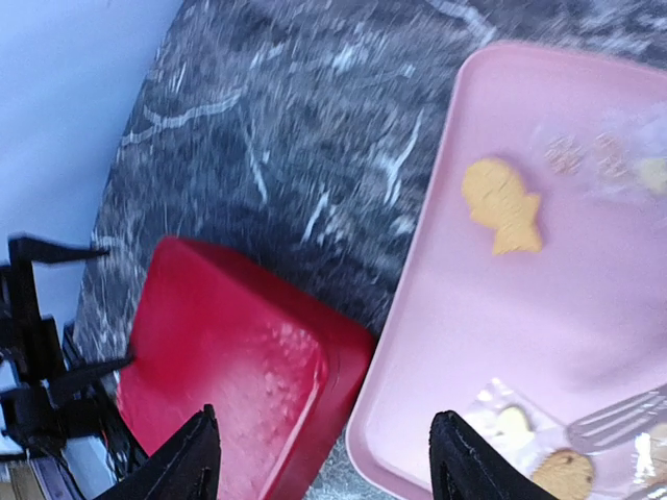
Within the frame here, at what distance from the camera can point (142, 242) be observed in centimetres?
40.1

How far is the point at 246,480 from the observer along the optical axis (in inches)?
7.26

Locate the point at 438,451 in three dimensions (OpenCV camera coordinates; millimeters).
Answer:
(33, 58, 88)

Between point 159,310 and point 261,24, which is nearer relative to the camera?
point 159,310

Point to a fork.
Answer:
(620, 417)

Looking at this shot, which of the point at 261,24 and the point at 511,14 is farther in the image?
the point at 261,24

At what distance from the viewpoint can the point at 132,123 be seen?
0.481 m

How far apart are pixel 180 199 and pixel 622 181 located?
39.3 centimetres

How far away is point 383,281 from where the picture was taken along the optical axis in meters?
0.233

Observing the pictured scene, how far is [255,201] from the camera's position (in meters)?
0.304

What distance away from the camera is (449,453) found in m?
0.079

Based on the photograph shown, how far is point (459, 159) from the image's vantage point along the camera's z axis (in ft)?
0.692

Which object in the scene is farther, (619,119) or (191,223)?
(191,223)

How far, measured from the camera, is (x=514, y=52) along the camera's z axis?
19.2 cm

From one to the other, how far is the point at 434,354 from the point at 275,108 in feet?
0.812

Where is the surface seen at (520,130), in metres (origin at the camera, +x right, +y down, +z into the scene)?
(0.123, -0.075, 0.192)

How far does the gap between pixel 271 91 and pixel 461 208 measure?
216mm

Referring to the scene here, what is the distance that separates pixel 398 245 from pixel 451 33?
0.558 feet
